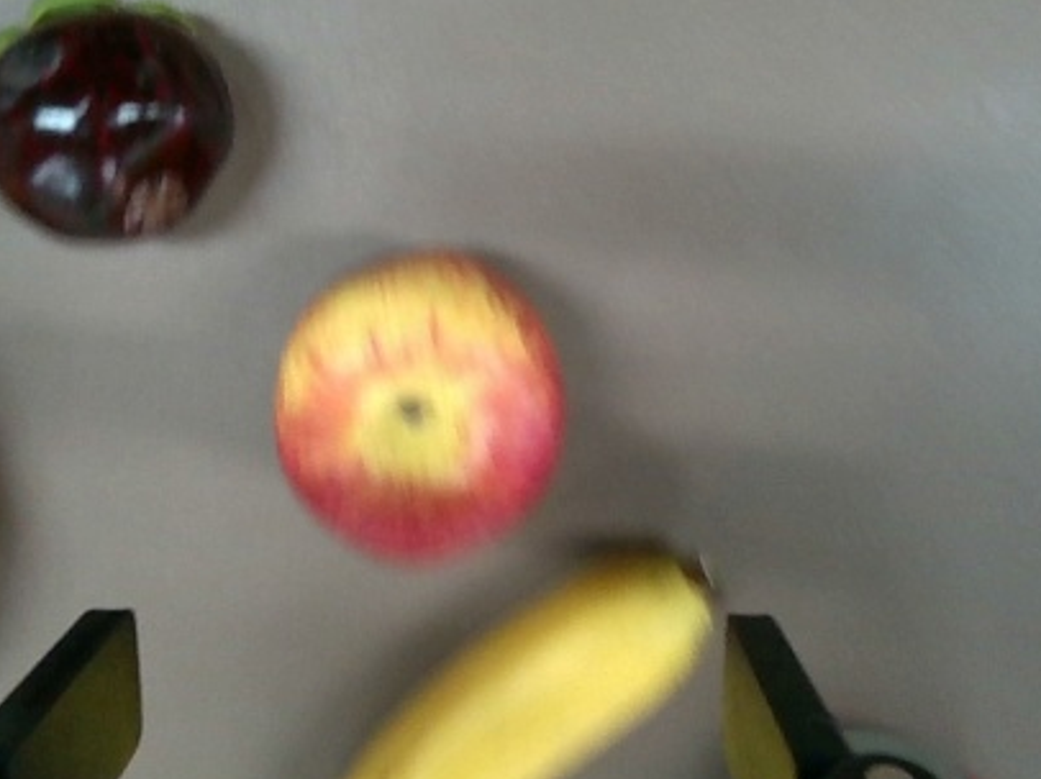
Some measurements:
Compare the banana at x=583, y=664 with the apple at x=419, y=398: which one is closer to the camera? The apple.
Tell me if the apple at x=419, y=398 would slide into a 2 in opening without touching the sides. No.
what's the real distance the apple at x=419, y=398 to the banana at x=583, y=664 Approximately 9.3 cm.
